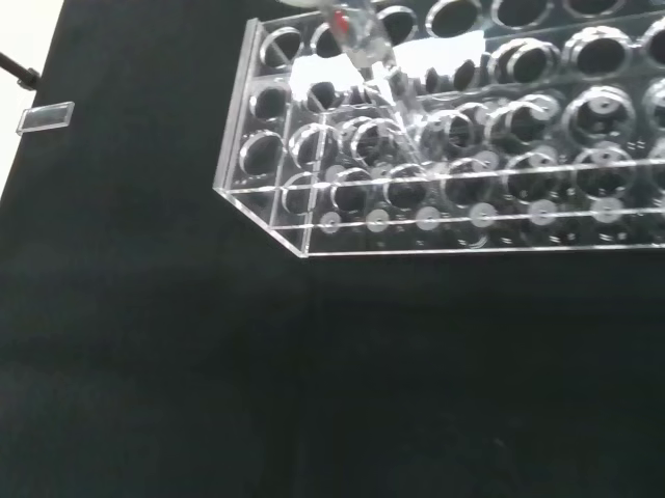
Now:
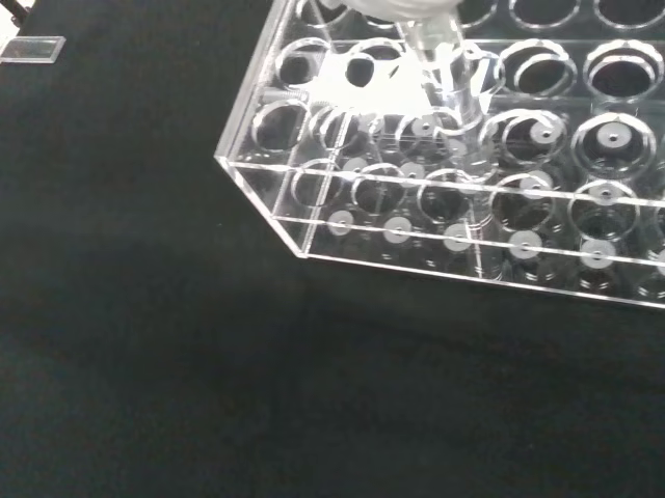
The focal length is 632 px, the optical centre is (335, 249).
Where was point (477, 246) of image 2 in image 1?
[446, 223]
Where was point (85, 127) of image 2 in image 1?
[105, 177]
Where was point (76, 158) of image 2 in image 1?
[102, 205]
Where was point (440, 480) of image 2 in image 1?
[440, 420]
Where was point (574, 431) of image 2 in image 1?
[542, 362]
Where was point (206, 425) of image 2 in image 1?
[246, 409]
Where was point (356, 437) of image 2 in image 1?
[369, 397]
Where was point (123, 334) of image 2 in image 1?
[166, 347]
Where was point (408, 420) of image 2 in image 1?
[409, 376]
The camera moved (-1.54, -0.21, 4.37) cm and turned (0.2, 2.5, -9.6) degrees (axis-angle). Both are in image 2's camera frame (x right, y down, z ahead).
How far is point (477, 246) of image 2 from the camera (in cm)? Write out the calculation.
Same point in image 1: (446, 223)
Lens distortion: small
Without the rotation = (446, 223) rotated by (-0.2, -2.5, 9.6) degrees = (420, 242)
Shift in x = 420 - 477 = -57 px
Pixels from centre = 420 - 335 = 85 px
Depth = (focal length * move right - pixels from centre * move ahead) / shift = (632 * (-1.54) - 85 * 4.37) / (-57) = (-973.28 - 371.45) / (-57) = -1344.73 / (-57) = 23.6 cm
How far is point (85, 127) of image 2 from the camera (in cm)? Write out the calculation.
Same point in image 1: (105, 177)
Lens distortion: small
Without the rotation = (105, 177) rotated by (-0.2, -2.5, 9.6) degrees = (89, 138)
Shift in y = 138 - 127 = 11 px
Pixels from centre = 138 - 249 = -111 px
Depth = (focal length * move down - pixels from centre * move ahead) / shift = (632 * (-0.21) - (-111) * 4.37) / 11 = (-132.72 - (-485.07)) / 11 = 352.35 / 11 = 32.0 cm
